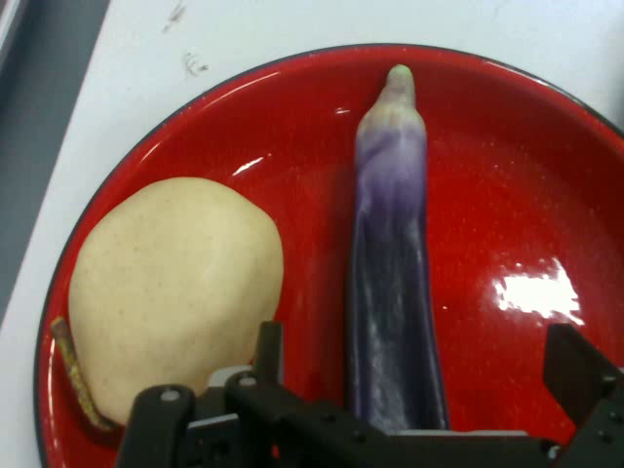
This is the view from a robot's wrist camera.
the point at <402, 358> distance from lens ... 0.206 meters.
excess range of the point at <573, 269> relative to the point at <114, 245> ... 0.032 meters.
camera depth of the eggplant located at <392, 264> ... 0.219 meters.
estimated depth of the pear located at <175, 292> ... 0.196 meters.
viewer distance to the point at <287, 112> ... 0.268 meters.
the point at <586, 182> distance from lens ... 0.236 meters.
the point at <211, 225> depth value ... 0.205 meters.
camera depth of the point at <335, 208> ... 0.266 meters.
